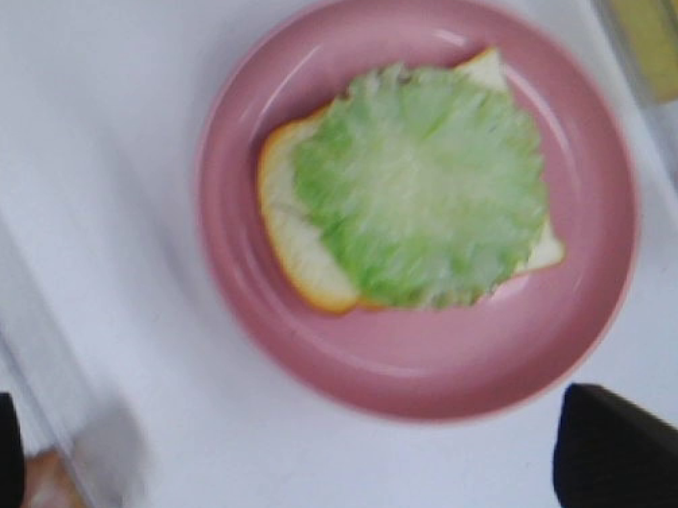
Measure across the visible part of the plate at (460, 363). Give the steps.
Real span ≈ 20.2 cm
Opposite edges: (198, 203), (636, 203)
Apparent span = 636 − 198 = 438 px
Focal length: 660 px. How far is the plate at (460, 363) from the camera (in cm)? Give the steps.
Depth = focal length × real span / apparent span = 660 × 20.2 / 438 = 30.4 cm
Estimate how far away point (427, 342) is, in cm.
32.8
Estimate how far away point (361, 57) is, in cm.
31.7
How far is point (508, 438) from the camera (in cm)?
34.0
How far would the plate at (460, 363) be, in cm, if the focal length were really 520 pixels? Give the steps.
Depth = focal length × real span / apparent span = 520 × 20.2 / 438 = 24.0 cm
